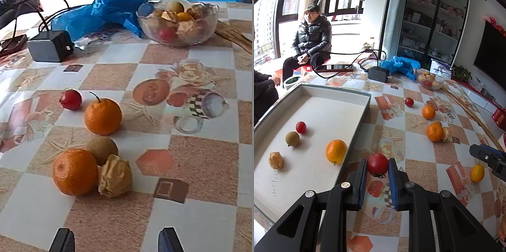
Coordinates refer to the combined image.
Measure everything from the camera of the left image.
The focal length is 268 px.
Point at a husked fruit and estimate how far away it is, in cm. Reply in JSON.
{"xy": [115, 176], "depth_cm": 19.4}
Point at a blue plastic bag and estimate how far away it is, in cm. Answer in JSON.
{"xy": [108, 4], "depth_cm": 40.2}
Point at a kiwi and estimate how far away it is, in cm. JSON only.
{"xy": [102, 148], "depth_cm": 21.7}
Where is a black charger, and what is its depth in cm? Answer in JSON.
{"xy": [50, 43], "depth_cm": 36.4}
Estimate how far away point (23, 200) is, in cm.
22.5
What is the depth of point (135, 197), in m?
0.207
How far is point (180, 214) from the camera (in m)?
0.189
